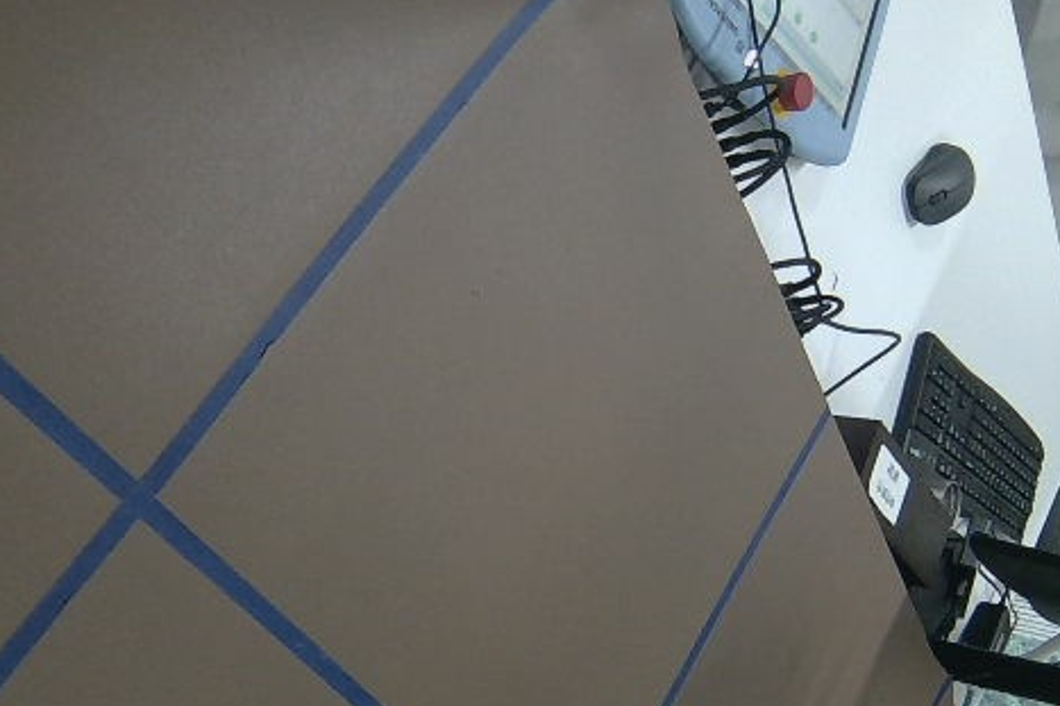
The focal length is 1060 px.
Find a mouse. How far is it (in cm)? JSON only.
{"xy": [943, 180], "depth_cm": 106.0}
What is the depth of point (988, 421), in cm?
126.6
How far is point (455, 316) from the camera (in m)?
0.515
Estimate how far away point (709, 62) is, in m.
0.752
